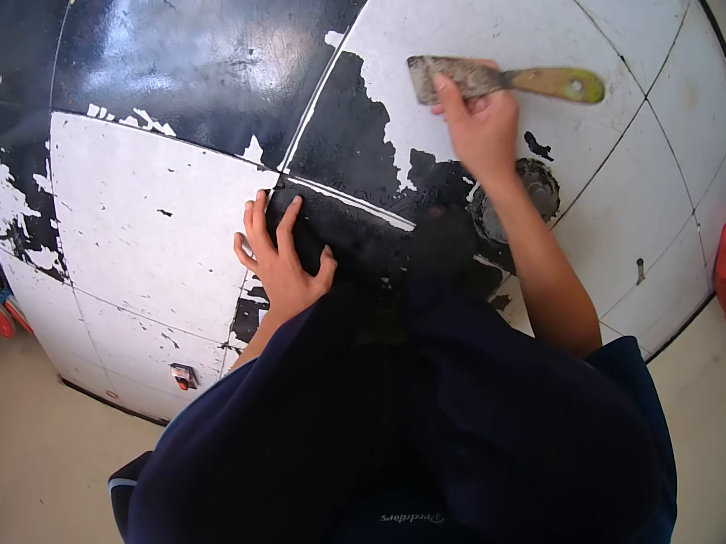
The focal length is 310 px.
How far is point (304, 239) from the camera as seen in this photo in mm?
393

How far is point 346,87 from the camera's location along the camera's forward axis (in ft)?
0.935

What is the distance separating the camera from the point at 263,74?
0.266 m

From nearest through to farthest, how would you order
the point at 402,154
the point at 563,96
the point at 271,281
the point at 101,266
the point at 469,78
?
the point at 563,96 → the point at 469,78 → the point at 402,154 → the point at 271,281 → the point at 101,266

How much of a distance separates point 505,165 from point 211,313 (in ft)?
1.722

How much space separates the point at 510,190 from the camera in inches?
10.65

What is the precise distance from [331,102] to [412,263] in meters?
0.251

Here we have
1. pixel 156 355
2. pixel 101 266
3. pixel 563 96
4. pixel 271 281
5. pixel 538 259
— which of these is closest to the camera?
pixel 563 96

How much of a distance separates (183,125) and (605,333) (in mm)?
1043

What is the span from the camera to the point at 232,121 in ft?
0.982

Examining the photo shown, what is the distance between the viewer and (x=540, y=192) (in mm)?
362

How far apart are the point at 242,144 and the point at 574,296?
41.4 cm

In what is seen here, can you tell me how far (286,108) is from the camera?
0.296 meters

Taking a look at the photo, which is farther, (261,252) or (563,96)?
(261,252)

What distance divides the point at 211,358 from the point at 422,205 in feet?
1.861

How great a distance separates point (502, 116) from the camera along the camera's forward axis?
0.233 metres

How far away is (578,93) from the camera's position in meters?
0.163

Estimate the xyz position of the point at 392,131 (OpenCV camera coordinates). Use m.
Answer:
(0.034, -0.160, 0.325)

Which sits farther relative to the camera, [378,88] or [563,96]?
[378,88]

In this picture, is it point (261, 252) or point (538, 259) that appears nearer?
point (538, 259)

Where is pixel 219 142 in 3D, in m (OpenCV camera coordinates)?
(-0.169, -0.153, 0.312)

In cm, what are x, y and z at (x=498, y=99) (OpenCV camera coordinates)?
(12.4, -15.7, 22.9)

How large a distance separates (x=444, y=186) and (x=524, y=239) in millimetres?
138
